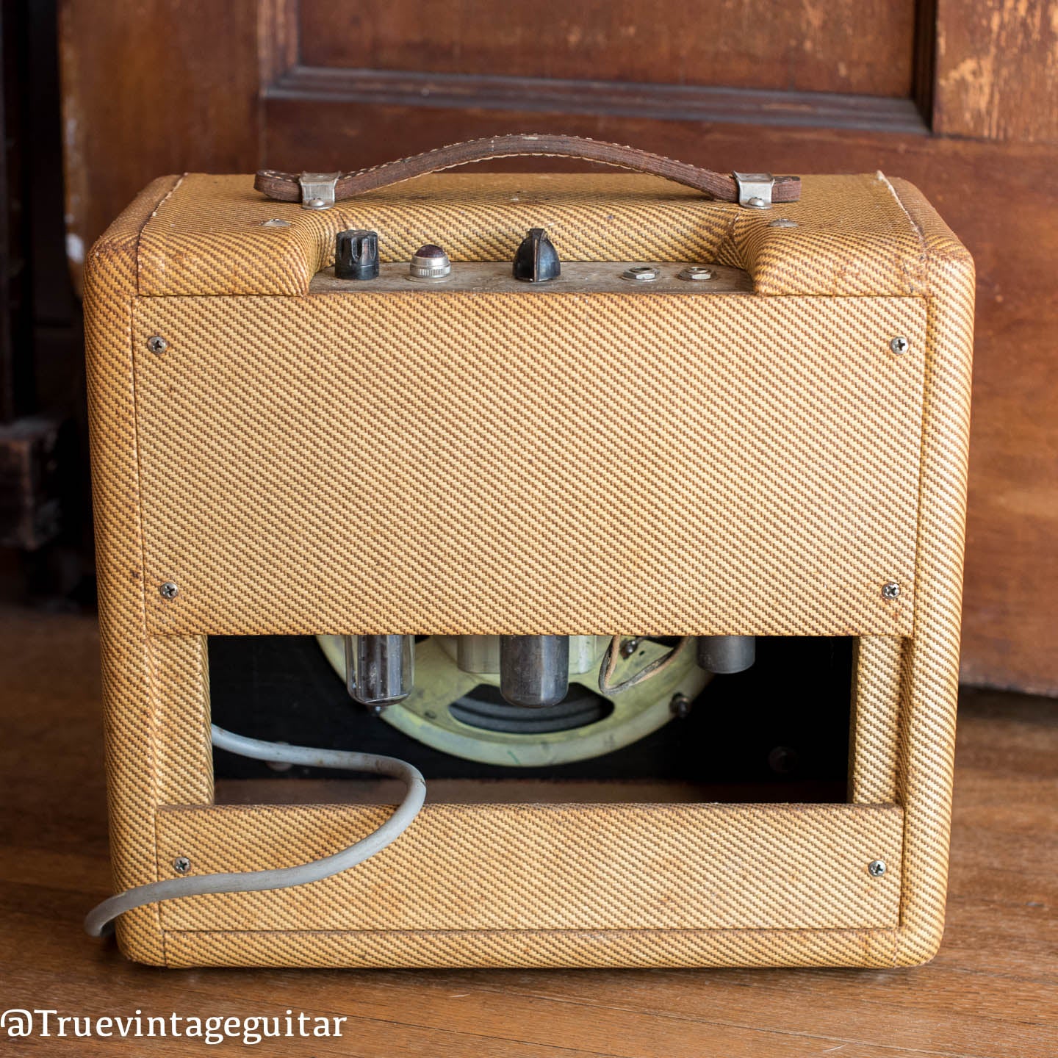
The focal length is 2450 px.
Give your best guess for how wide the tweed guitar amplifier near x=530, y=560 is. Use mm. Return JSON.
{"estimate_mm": 340}
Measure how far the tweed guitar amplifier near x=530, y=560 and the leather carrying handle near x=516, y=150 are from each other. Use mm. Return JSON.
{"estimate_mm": 167}
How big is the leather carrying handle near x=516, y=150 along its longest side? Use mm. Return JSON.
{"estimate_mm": 218}
